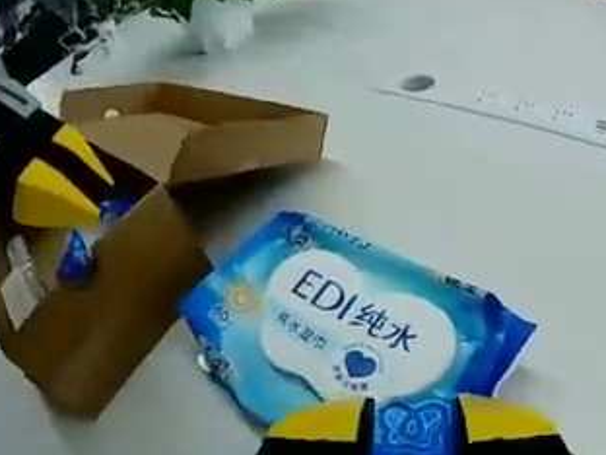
Camera-to-surface at (152, 96) range? Tell me briefly.
Looks like 51.4 centimetres.
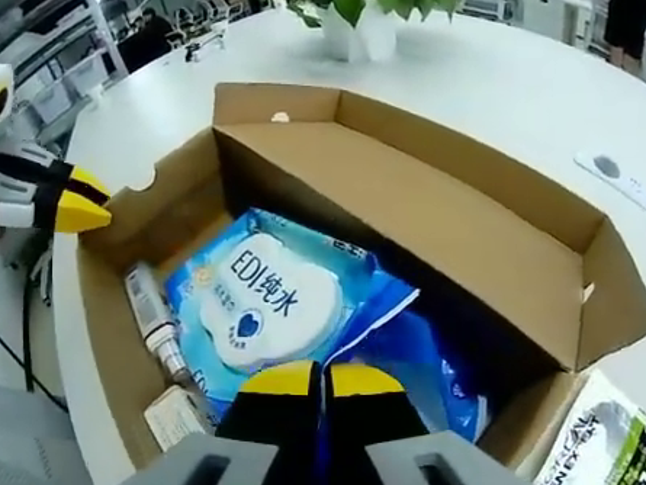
Camera-to-surface at (302, 307) range? Tell me briefly.
Looks like 13.5 centimetres.
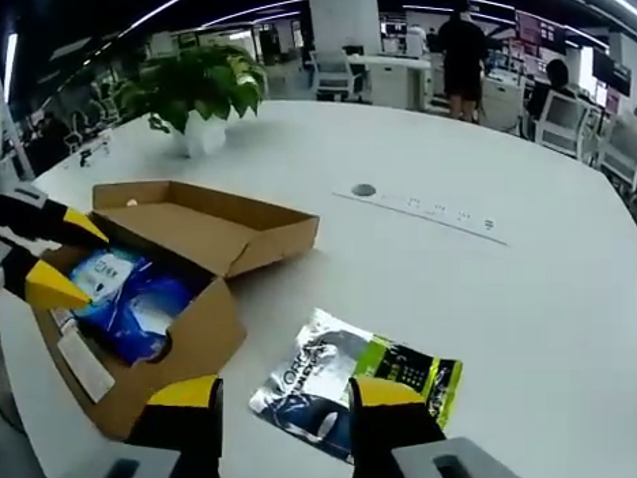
Camera-to-surface at (527, 275) range? Tell me briefly.
Looks like 30.4 centimetres.
